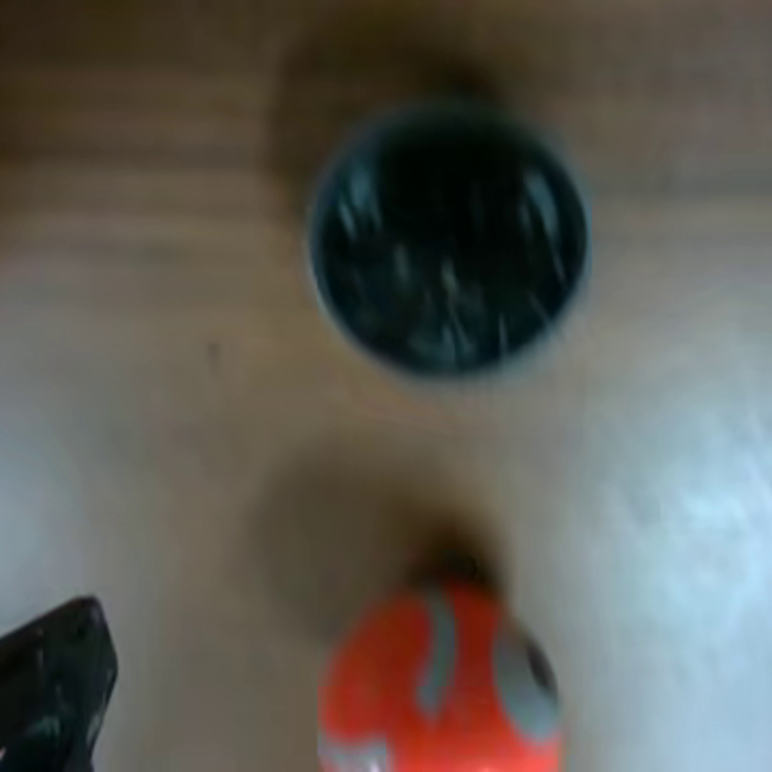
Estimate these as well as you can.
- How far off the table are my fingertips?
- 7.6 cm.
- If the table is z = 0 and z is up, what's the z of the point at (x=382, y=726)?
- 4.7 cm.
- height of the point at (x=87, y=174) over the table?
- 0.0 cm.
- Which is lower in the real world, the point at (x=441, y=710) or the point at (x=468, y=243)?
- The point at (x=468, y=243).
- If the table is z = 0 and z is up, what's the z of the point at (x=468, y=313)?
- 2.2 cm.
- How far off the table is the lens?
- 14.9 cm.
